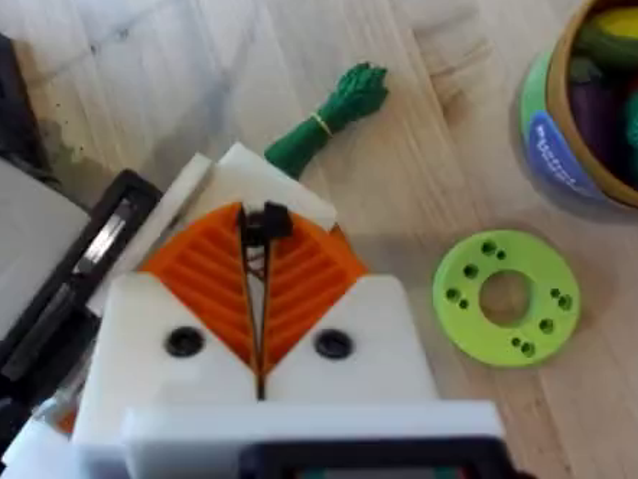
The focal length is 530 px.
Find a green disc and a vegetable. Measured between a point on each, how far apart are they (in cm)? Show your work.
Green disc: pixel (501, 299), depth ≈ 35.5 cm
Vegetable: pixel (326, 114), depth ≈ 35.9 cm
Gap across the image ≈ 17.2 cm
Depth gap = 35.9 - 35.5 = 0.4 cm
Total distance = sqrt(gap across the image^2 + depth gap^2) = sqrt(17.2^2 + 0.4^2) = 17.2 cm
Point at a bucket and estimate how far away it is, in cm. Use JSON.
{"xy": [617, 97], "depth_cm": 29.9}
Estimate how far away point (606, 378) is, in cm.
34.9
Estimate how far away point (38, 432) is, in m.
0.205
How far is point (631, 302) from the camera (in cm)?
35.1
